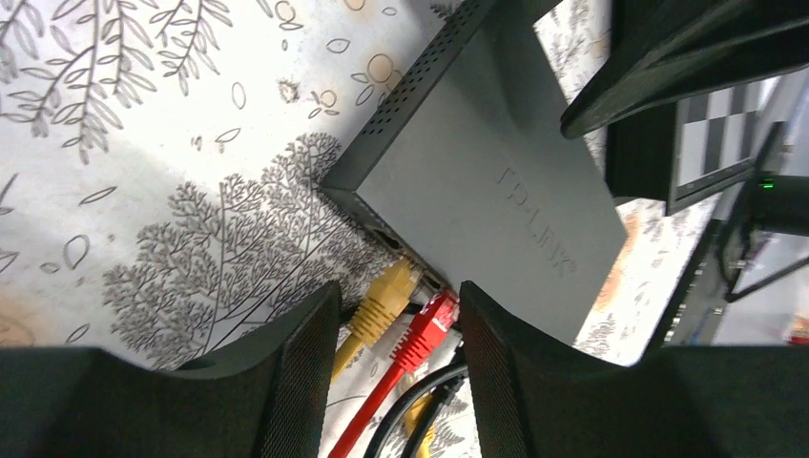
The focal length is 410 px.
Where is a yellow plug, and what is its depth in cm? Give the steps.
Pixel: (385, 300)
Endpoints: (356, 310), (383, 332)
Apparent size = √((383 - 356)² + (332 - 310)²) = 35 px
Physical size ≈ 1.3 cm
Distance = focal length · physical size / apparent size = 410 · 1.3 / 35 = 15.2 cm
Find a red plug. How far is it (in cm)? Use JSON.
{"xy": [428, 329], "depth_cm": 16.3}
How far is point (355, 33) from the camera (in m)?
0.141
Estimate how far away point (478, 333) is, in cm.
10.7
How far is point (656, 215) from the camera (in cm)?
32.0
